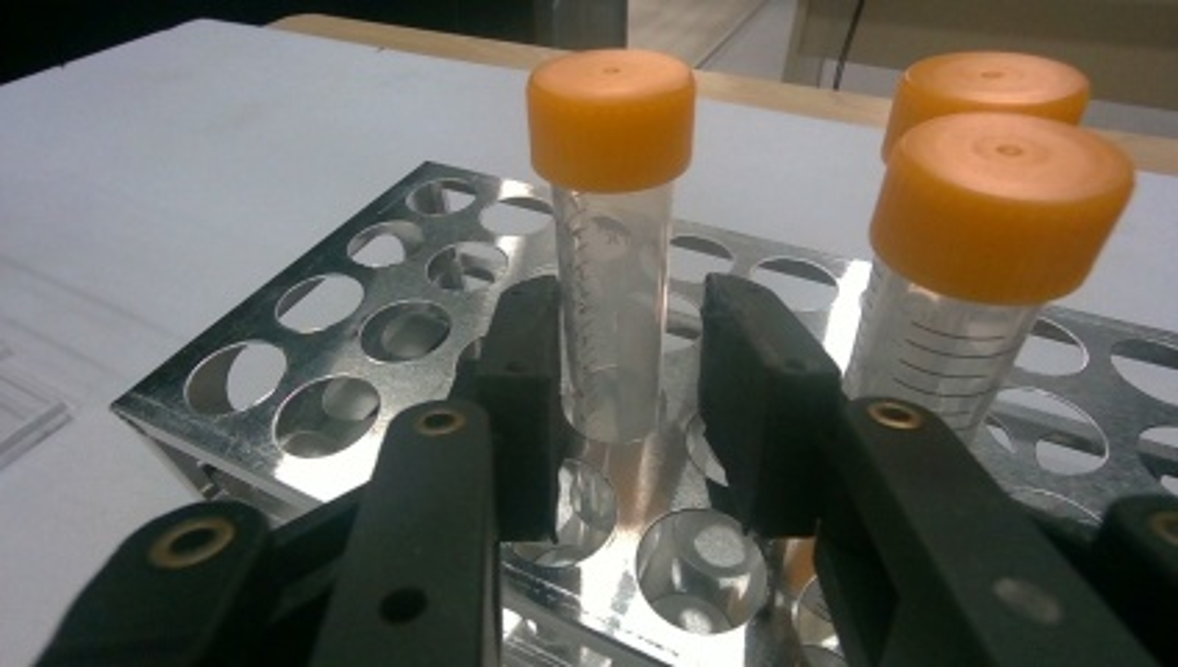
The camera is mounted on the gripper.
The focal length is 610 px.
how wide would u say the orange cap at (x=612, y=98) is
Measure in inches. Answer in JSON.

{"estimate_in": 0.7}

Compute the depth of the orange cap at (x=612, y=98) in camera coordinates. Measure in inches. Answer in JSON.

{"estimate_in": 2.4}

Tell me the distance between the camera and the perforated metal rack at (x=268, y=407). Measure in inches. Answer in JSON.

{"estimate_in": 4.3}

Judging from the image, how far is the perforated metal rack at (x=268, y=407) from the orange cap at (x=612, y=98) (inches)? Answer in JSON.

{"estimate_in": 3.4}

